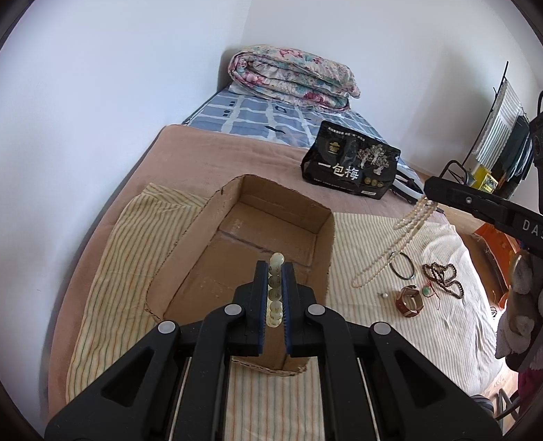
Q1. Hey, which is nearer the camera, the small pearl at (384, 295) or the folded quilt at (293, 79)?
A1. the small pearl

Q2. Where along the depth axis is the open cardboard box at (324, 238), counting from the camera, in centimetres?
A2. approximately 31.9 cm

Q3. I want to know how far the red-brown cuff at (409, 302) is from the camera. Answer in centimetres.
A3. approximately 31.2 cm

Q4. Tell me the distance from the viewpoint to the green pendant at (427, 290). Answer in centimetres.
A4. approximately 33.5 cm

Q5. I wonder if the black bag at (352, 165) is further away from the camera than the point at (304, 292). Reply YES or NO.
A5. YES

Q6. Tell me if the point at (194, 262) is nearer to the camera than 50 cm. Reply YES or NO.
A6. YES

